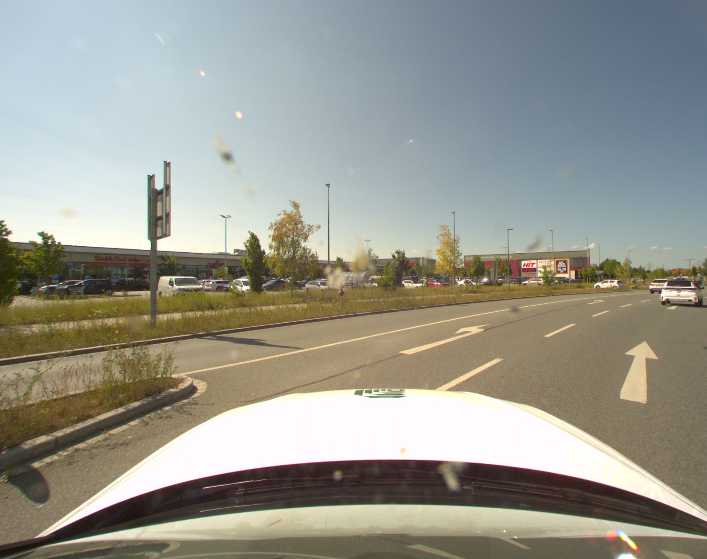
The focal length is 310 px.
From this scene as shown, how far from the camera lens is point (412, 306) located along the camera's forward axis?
1598cm

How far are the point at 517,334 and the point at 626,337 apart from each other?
2550mm

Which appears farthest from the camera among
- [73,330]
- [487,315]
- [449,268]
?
[449,268]

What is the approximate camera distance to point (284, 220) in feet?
64.4

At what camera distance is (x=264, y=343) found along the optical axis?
737 centimetres

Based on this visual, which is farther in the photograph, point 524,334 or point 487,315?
point 487,315

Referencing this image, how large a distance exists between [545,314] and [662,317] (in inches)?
157

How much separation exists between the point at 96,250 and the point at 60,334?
50.7 meters

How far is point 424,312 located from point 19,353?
1171cm

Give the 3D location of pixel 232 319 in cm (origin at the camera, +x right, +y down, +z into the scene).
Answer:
(-388, 128, 1045)

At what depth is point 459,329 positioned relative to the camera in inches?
337

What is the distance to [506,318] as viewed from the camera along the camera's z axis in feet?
34.8

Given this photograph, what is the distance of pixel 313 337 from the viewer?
8095mm

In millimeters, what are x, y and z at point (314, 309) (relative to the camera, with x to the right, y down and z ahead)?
(-1513, 1169, 12538)

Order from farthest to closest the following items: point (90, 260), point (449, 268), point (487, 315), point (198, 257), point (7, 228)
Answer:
1. point (198, 257)
2. point (90, 260)
3. point (449, 268)
4. point (7, 228)
5. point (487, 315)

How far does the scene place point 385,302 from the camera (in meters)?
15.0

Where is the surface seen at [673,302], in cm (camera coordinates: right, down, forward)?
(1937, 136, 1748)

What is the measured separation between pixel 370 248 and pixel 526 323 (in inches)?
1692

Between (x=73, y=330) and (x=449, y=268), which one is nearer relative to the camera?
(x=73, y=330)

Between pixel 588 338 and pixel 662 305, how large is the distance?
13.6m

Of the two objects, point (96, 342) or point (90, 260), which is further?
point (90, 260)

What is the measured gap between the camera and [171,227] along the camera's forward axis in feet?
30.1

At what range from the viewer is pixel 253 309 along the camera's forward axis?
12.6 m
